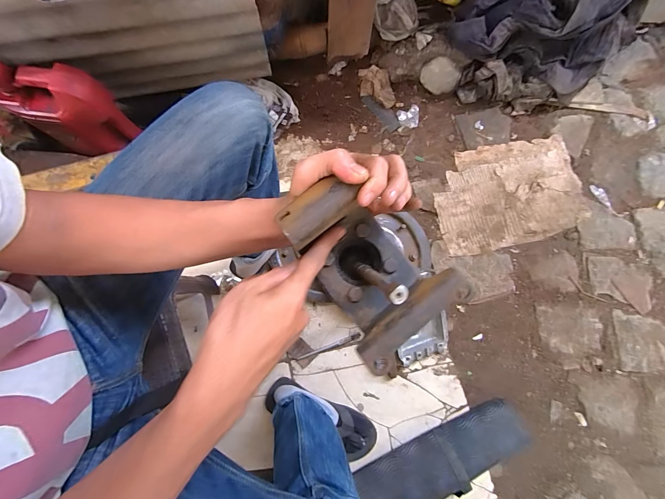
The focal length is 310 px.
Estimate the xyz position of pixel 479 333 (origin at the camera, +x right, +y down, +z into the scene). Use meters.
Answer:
(0.378, 0.215, 0.793)

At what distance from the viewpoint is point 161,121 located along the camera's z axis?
13.43 inches

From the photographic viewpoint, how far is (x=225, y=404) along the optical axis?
21.4 centimetres

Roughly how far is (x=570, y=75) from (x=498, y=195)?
1.322 feet

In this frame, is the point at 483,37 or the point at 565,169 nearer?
the point at 483,37

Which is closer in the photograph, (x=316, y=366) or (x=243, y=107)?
(x=243, y=107)

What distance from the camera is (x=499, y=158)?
0.884 metres

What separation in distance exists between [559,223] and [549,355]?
0.352m

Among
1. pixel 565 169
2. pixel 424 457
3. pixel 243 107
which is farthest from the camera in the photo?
pixel 565 169

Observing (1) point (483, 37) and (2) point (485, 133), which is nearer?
(1) point (483, 37)

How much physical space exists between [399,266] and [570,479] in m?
0.785

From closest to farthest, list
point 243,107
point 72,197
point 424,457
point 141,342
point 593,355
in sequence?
point 72,197, point 243,107, point 141,342, point 424,457, point 593,355

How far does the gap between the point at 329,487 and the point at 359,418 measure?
339 mm

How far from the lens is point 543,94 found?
872 millimetres

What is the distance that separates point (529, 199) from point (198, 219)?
0.886m

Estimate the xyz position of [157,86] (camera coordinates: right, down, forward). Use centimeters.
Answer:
(-47.3, -44.2, 83.5)

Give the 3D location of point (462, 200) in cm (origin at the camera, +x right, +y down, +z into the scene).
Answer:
(36.2, -13.7, 85.6)

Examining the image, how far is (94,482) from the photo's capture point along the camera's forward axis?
0.212 metres

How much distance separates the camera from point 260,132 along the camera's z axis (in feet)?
1.248

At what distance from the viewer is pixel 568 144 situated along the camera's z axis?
905 millimetres

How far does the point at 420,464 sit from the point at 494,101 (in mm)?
982

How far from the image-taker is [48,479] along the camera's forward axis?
0.242 meters

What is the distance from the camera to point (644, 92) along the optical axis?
3.178 feet
